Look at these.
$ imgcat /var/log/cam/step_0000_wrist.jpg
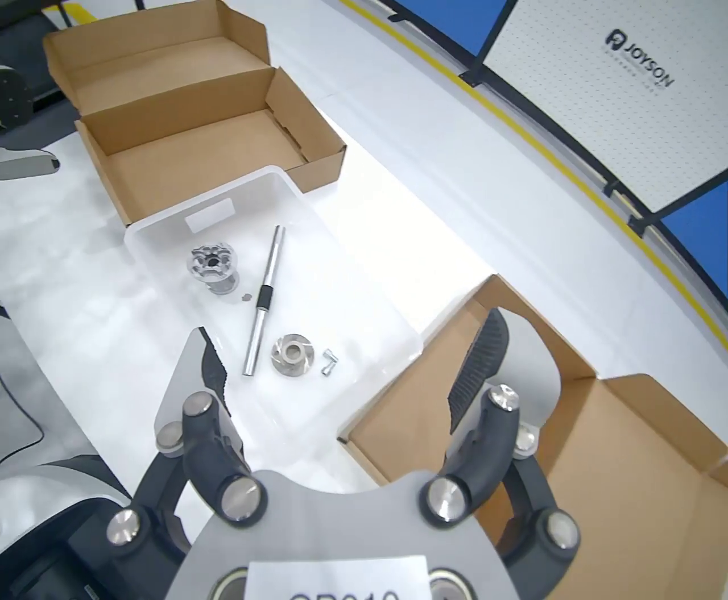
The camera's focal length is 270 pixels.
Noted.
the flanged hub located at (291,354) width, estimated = 5.4 cm
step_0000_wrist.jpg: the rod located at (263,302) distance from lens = 35.3 cm
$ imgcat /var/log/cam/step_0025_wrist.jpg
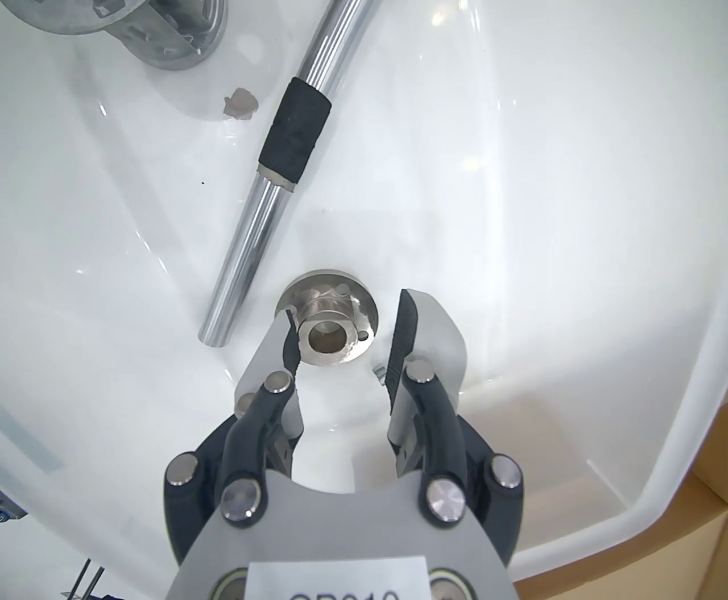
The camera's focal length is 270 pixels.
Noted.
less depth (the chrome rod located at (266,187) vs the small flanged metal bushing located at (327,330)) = the chrome rod
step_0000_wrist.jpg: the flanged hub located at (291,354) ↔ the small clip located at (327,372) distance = 5.1 cm
